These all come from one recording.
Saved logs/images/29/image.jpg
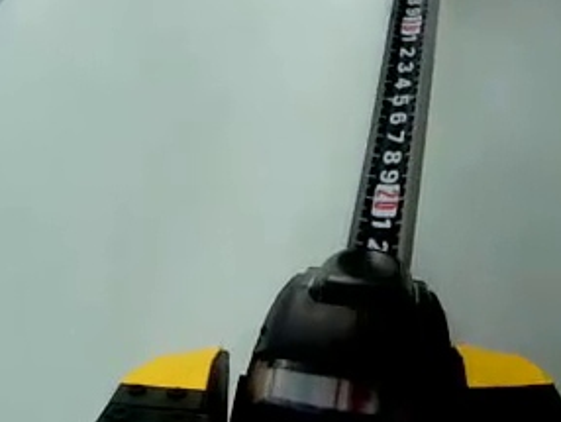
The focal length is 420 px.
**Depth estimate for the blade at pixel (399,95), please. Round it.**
Looks like 19 cm.

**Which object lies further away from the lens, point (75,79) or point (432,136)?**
That would be point (75,79).

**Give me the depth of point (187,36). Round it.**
24 cm or so.

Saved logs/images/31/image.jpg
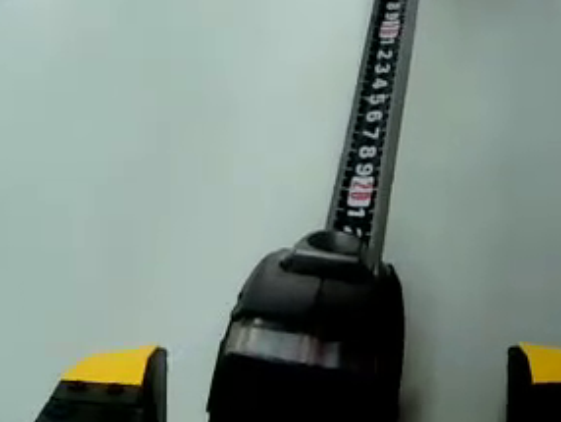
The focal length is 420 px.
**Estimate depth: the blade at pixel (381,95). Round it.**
Looks like 20 cm.

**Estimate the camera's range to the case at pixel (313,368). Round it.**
It's about 8 cm away.

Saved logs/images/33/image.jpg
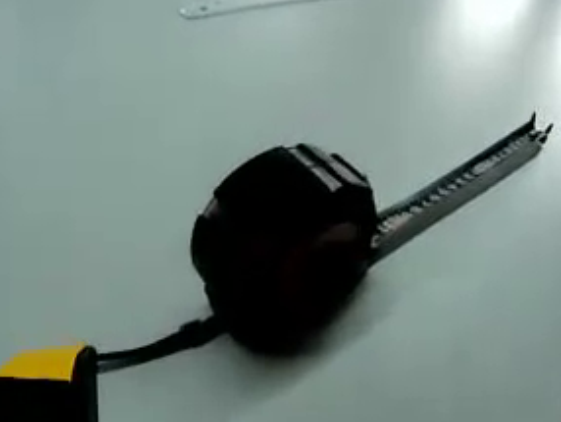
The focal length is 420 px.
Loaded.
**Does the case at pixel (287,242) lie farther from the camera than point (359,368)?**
No

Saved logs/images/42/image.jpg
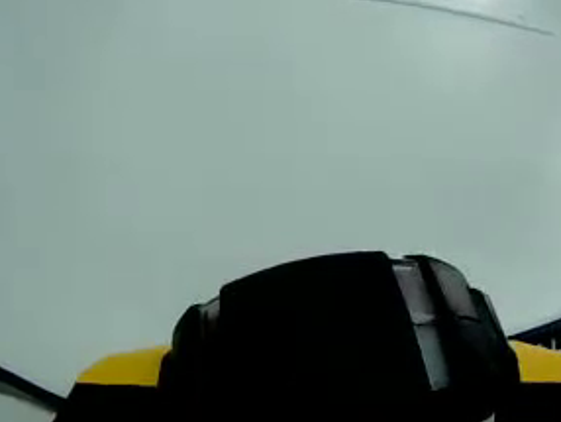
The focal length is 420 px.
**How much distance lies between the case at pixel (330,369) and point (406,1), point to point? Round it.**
About 47 cm apart.

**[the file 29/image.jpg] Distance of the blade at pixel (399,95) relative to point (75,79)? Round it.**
Around 20 cm.

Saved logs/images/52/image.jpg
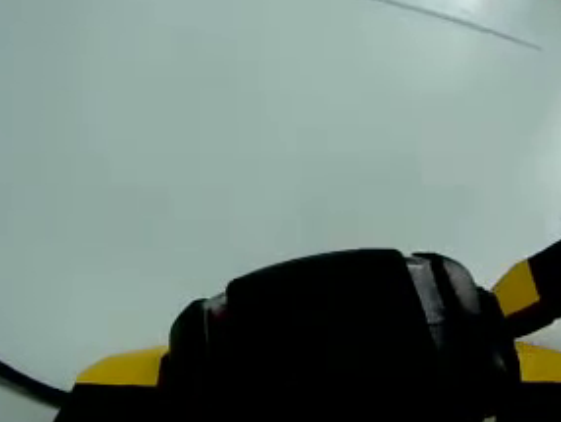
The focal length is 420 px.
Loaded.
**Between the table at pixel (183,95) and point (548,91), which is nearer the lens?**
Pretty sure it's the table at pixel (183,95).

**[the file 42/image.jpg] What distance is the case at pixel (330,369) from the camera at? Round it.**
The depth is 7 cm.

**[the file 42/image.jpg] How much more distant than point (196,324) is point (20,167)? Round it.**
That's about 11 cm.

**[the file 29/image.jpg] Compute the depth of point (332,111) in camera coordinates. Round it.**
That's 20 cm.

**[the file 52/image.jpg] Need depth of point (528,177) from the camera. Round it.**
Somewhere near 27 cm.

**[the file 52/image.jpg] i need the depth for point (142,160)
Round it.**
Maybe 20 cm.

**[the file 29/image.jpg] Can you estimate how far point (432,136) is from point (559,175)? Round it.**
Close to 7 cm.

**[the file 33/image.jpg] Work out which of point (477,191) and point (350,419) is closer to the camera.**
Point (350,419) is nearer the lens.

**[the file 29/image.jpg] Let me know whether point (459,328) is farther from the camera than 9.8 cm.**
Yes

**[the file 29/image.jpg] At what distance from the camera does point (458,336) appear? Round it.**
15 cm or so.

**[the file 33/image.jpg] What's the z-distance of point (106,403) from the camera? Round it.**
Looks like 18 cm.

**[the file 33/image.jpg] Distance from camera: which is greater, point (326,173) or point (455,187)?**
That's point (455,187).

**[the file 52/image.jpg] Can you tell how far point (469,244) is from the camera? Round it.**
Its depth is about 21 cm.

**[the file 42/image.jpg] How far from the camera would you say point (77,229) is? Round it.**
About 18 cm.

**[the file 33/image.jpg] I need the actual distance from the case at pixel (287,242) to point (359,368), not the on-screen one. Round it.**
My estimate is 9 cm.

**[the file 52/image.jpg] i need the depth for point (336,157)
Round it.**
Roughly 23 cm.

